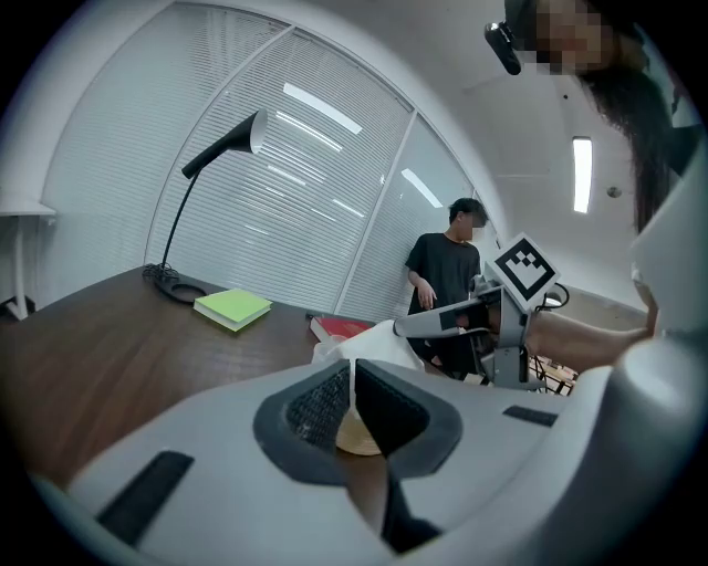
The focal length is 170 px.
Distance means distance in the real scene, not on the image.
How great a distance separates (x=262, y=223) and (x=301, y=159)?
0.375 metres

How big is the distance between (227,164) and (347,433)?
0.994 m

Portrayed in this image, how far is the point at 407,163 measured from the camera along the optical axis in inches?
40.08

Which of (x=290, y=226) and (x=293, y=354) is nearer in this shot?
(x=293, y=354)

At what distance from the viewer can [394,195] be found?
102.7cm

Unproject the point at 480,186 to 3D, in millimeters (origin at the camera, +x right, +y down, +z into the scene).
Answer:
(1582, -1178, 1617)

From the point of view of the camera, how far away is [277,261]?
77.9 cm

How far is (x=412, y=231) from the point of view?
1175 millimetres

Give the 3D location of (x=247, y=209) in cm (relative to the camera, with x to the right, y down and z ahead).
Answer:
(-48.3, -32.5, 65.2)

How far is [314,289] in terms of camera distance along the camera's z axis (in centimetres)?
91.4

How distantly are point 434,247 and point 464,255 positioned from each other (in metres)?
0.214

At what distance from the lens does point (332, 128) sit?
72.3 centimetres

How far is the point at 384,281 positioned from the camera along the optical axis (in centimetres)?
115.4

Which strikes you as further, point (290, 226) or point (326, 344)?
point (290, 226)

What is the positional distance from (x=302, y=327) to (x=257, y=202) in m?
0.596

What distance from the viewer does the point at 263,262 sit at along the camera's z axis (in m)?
0.748

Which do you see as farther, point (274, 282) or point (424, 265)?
point (424, 265)

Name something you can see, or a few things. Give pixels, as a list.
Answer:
- raised tissue (373, 346)
- holder (356, 441)
